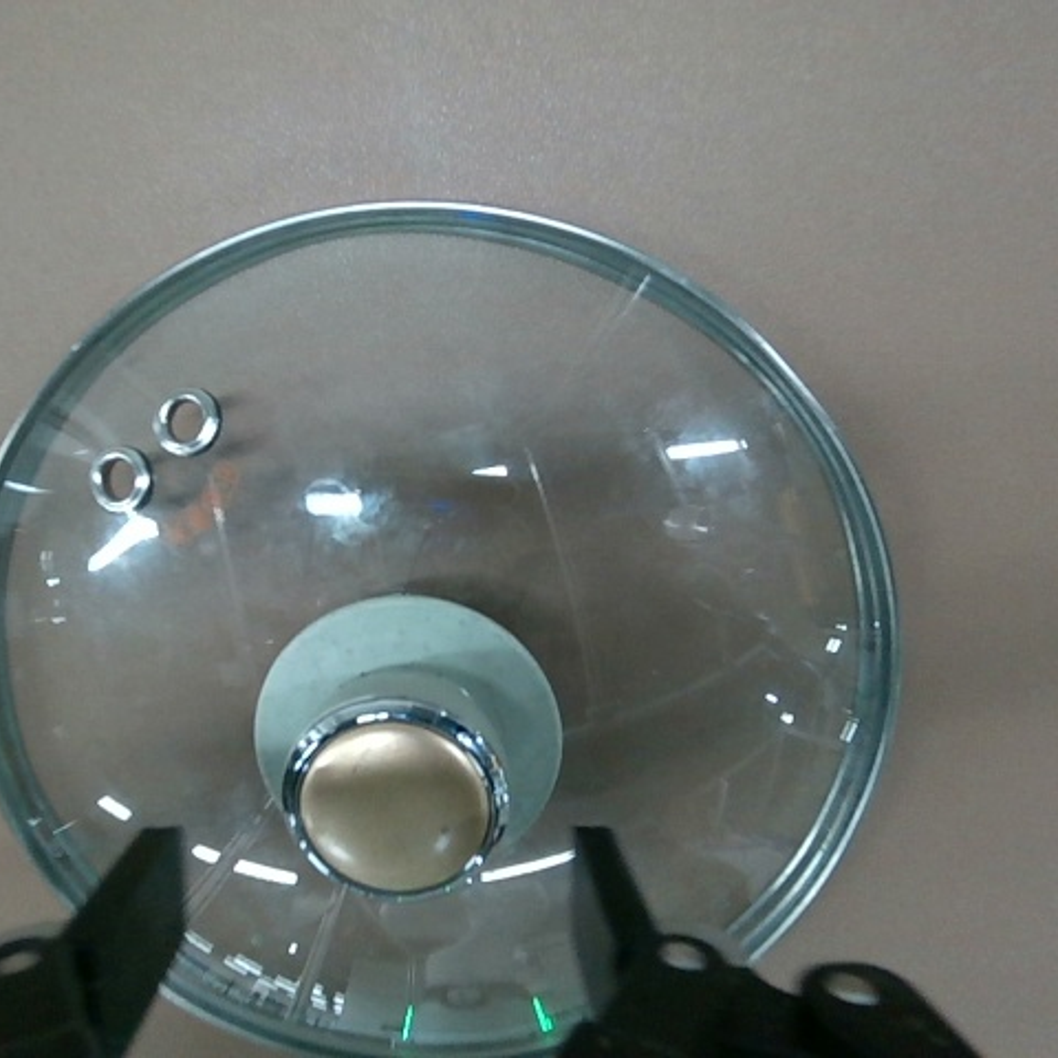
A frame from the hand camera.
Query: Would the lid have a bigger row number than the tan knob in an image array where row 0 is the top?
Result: No
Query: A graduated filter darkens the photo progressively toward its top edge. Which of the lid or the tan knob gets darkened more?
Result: The lid
